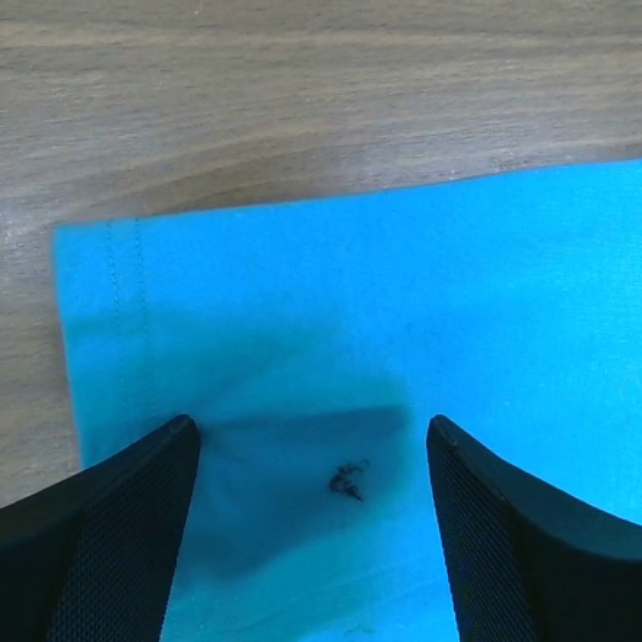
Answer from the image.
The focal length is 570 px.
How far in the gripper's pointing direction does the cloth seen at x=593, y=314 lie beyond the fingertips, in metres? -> Estimated 0.038 metres.
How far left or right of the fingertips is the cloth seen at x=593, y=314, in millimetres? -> I'd say 85 millimetres right.
